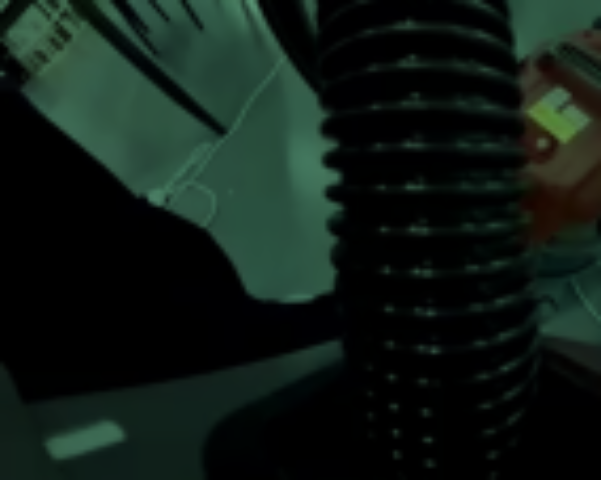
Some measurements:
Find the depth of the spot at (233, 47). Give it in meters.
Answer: It's 1.39 m away.
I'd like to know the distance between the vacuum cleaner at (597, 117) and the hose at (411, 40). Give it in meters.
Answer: Somewhere around 0.36 m.
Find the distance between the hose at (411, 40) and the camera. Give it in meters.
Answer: 0.06 m, roughly.
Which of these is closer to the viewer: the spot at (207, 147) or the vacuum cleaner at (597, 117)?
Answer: The closer one is the vacuum cleaner at (597, 117).
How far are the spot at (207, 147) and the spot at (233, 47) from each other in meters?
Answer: I get 0.54 m.
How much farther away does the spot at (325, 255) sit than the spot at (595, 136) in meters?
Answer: Depth difference is 0.62 m.
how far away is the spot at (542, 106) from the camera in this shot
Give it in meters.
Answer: 0.28 m.
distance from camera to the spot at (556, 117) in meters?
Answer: Looks like 0.27 m.
